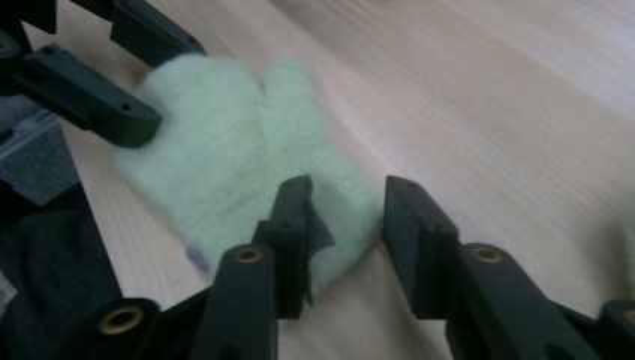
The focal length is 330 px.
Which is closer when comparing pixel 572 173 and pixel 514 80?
pixel 572 173

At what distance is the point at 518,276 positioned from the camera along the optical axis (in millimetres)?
61

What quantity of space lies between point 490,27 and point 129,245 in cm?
18.5

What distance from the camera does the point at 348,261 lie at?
0.300 ft

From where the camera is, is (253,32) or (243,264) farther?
(253,32)

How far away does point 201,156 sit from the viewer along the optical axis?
100 mm

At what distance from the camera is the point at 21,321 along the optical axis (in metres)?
0.227

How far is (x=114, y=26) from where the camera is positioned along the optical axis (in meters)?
0.139

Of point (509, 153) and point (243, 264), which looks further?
point (509, 153)

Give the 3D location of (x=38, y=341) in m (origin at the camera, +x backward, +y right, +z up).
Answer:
(-0.222, -0.191, -0.111)

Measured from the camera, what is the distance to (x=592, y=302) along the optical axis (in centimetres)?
9.6

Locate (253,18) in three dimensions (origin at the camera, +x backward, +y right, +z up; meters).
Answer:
(-0.181, -0.035, 0.090)

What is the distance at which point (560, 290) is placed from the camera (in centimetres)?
9.9

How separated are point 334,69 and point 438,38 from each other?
5.0cm

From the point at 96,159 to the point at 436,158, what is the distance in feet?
0.510

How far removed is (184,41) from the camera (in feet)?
0.451
